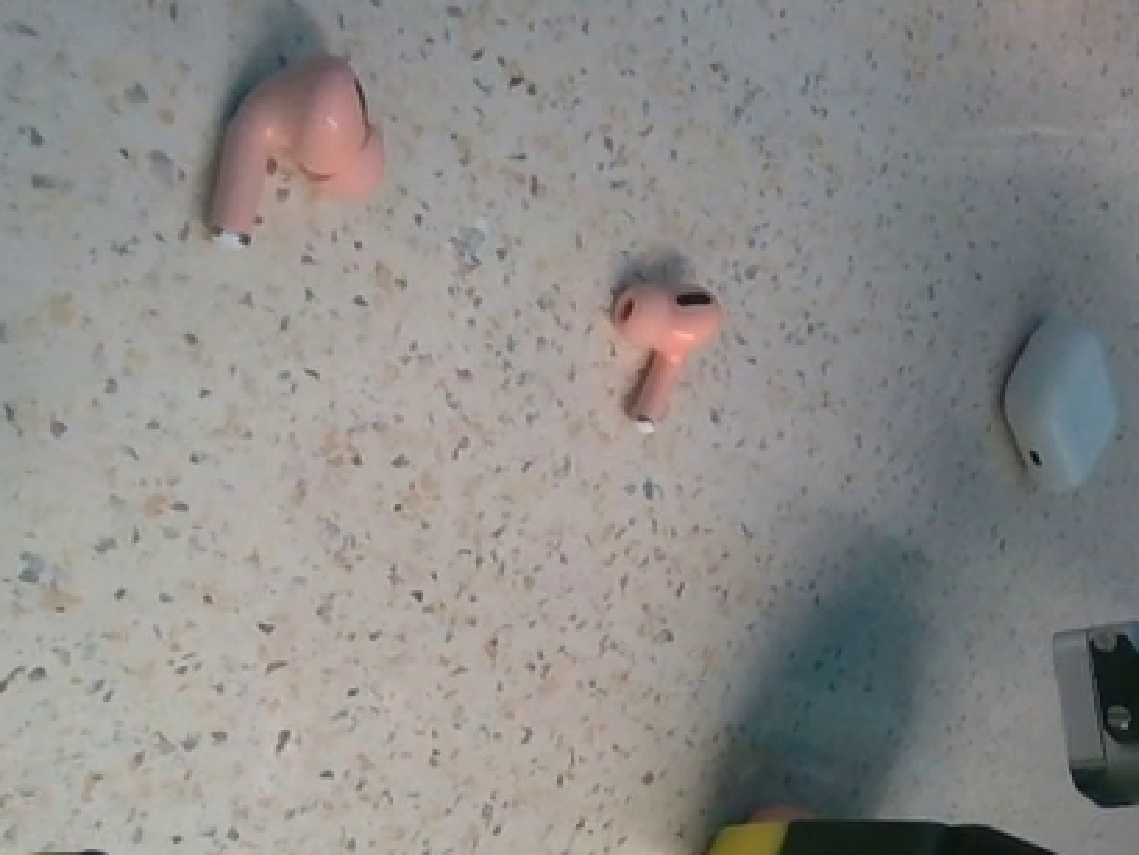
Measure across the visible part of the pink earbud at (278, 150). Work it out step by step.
Real size ≈ 2.4 cm
Edges: (218, 175), (366, 116)
Size in pixels = sqrt((366 - 218)^2 + (175 - 116)^2) = 159 px
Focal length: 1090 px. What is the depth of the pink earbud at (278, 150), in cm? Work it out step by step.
Distance from the camera = focal length * real size / size in pixels = 1090 * 2.4 / 159 = 16.5 cm
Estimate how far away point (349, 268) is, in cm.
18.3
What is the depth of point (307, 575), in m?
0.189
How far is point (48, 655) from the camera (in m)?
0.160
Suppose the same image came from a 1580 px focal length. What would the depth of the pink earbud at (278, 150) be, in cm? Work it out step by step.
Distance from the camera = focal length * real size / size in pixels = 1580 * 2.4 / 159 = 23.8 cm
